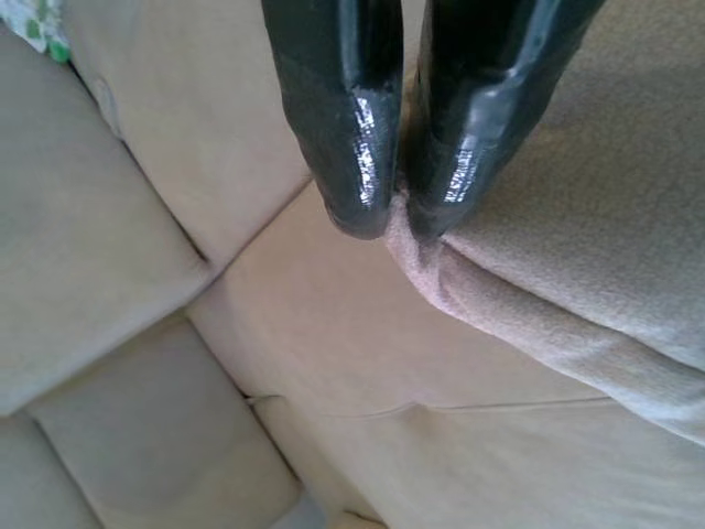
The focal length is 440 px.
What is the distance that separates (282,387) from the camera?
0.831 metres

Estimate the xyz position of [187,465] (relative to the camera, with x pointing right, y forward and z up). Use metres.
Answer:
(-0.369, 0.984, -0.441)

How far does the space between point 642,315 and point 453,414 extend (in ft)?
1.302

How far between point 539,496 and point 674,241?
0.414 meters

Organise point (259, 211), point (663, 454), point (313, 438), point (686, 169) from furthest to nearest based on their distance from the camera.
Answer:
point (313, 438) > point (259, 211) > point (663, 454) > point (686, 169)

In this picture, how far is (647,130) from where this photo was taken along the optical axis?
8.8 centimetres

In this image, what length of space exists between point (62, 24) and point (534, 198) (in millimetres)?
812

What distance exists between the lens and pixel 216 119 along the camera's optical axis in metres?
0.502

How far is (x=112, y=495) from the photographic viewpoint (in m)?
0.939

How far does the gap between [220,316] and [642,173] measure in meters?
0.863

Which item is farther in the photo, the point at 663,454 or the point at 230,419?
the point at 230,419

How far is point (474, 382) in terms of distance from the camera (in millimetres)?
405

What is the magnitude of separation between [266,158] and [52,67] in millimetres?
490

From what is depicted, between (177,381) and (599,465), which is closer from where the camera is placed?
(599,465)

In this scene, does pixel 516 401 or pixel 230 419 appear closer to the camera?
pixel 516 401

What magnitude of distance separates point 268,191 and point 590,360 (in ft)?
1.537

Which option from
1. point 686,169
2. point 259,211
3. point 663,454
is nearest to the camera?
point 686,169

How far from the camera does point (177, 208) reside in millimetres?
733

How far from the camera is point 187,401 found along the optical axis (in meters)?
1.005

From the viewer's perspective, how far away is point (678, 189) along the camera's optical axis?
0.086 metres

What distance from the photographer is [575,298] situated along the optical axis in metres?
0.093

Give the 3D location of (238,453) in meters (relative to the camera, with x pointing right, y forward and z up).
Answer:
(-0.263, 1.019, -0.428)

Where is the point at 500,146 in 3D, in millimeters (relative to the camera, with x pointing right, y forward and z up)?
(21, 62, 18)
